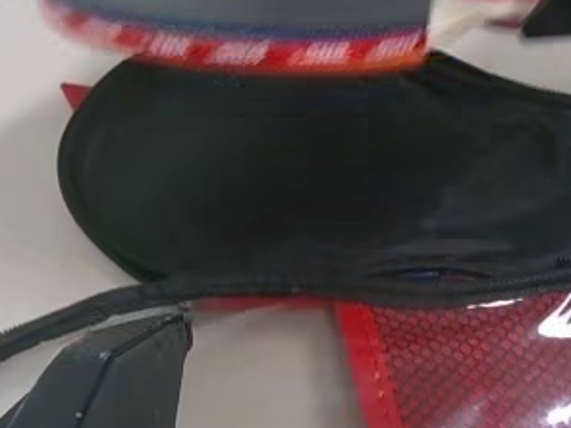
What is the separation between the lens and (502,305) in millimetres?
254

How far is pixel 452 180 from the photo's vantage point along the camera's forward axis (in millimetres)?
301

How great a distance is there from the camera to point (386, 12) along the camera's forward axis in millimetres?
249

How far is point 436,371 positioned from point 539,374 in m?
0.033

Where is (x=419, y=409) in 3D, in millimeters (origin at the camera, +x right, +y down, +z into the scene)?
(42, 61, 231)

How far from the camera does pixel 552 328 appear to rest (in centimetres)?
24.4

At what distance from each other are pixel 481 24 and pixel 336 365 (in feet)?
0.437

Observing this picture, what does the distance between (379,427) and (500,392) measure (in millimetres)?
40

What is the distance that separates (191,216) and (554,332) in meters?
0.146

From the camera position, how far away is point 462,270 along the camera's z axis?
26.8 cm

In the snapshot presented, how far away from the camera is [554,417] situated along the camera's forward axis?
0.225 metres

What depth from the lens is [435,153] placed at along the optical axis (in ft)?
1.030

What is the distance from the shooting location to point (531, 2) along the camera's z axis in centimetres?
26.8

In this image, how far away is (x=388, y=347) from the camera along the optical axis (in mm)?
249

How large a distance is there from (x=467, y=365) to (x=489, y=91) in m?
0.144

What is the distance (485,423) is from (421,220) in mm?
88

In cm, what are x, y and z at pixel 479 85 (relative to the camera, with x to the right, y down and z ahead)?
(8.7, -5.7, 33.9)

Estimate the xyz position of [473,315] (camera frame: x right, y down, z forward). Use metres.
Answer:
(0.064, 0.035, 0.253)
